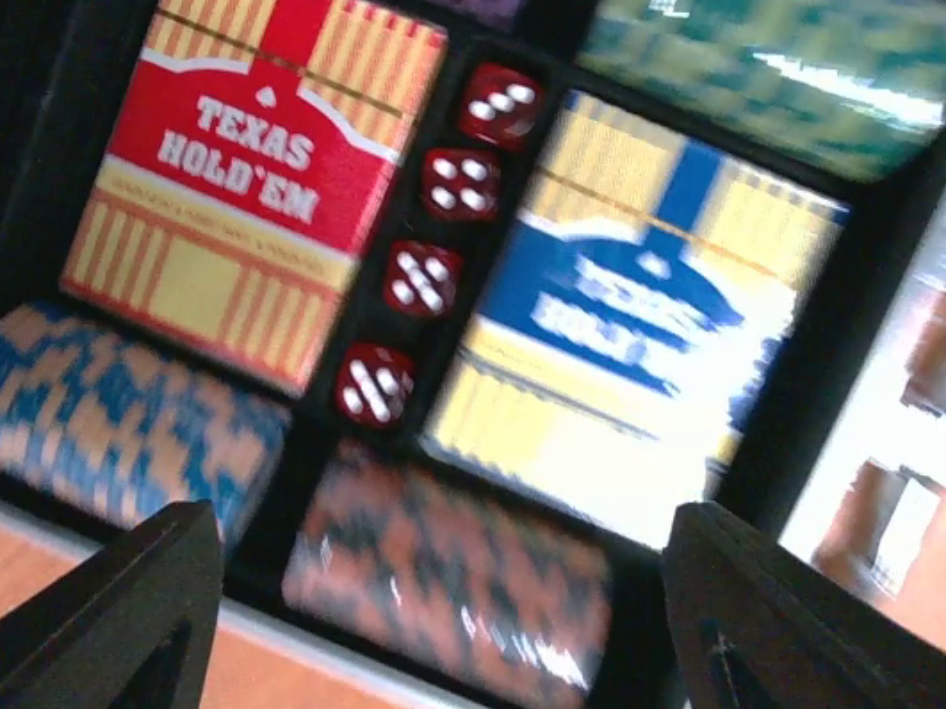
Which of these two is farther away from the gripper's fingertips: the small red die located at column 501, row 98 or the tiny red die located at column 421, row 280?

small red die

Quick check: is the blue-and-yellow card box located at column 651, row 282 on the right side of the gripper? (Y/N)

Y

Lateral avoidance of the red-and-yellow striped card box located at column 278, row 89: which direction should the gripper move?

right

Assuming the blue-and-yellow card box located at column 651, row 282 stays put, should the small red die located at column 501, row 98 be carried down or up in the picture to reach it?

down

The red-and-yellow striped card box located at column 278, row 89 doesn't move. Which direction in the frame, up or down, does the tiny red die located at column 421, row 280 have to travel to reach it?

up

